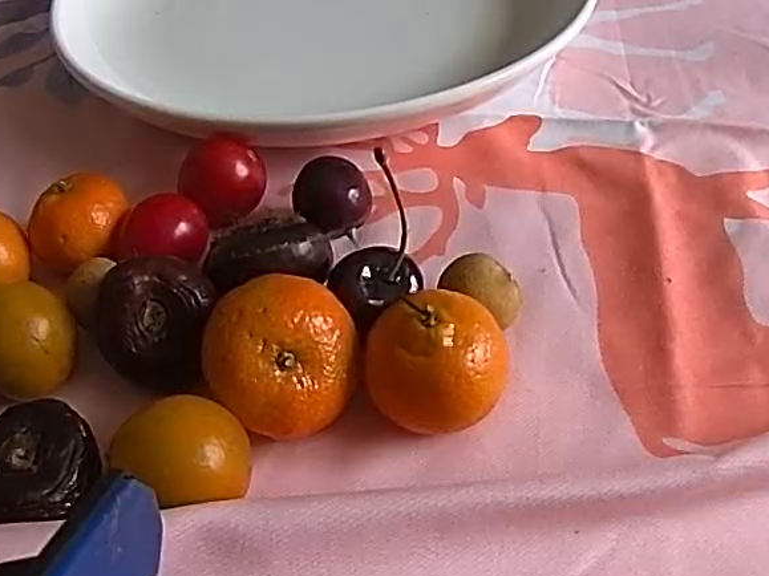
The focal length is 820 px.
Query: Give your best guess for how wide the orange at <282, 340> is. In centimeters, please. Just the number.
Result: 4.1
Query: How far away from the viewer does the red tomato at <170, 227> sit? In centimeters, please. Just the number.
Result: 25.1
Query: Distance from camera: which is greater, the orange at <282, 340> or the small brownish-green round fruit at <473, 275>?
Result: small brownish-green round fruit
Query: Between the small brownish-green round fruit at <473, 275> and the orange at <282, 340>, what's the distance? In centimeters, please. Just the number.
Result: 6.4
